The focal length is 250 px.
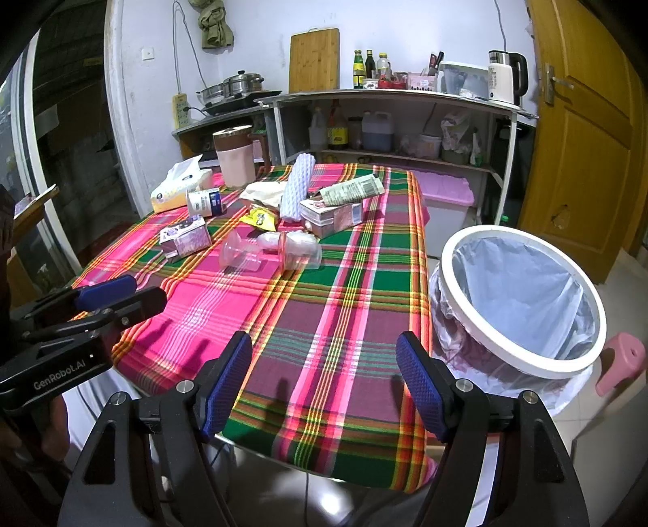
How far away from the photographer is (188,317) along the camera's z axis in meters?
0.224

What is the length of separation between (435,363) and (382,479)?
3.51 inches

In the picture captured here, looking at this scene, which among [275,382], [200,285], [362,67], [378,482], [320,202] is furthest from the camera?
[362,67]

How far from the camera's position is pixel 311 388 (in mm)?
164

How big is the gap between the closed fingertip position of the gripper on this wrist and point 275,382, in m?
0.069

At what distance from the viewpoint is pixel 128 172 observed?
105.3 cm

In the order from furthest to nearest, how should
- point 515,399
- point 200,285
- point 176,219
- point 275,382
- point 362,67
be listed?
1. point 362,67
2. point 176,219
3. point 200,285
4. point 275,382
5. point 515,399

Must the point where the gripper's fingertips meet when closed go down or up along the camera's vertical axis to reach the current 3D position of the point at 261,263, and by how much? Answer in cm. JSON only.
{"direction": "up", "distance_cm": 4.7}

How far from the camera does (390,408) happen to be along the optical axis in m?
0.145

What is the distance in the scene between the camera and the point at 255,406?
0.500 feet

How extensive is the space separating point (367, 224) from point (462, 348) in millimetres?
205

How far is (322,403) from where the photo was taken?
6.03 inches

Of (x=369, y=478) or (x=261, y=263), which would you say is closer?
(x=369, y=478)

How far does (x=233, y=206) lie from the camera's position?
0.435m

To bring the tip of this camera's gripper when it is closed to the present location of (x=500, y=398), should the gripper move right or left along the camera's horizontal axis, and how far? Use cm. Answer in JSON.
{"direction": "right", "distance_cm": 6.5}

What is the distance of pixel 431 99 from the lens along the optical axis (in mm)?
726

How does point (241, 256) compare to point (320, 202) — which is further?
point (320, 202)

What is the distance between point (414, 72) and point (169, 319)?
1.434m

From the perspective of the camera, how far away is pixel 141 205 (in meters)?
1.187

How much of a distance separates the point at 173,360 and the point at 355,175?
0.472 m

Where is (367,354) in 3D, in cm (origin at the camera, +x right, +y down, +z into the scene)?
(3.5, 6.2, 18.3)

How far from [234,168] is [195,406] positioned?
0.518m

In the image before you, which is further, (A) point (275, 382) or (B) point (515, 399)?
(A) point (275, 382)

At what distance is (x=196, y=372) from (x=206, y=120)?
1.370 metres

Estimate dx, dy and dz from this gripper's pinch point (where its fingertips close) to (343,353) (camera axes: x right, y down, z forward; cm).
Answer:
(1.5, 2.6, 5.6)

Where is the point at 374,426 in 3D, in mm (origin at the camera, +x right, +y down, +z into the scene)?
(34, 99, 137)

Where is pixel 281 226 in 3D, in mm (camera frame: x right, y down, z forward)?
(-59, -67, 355)
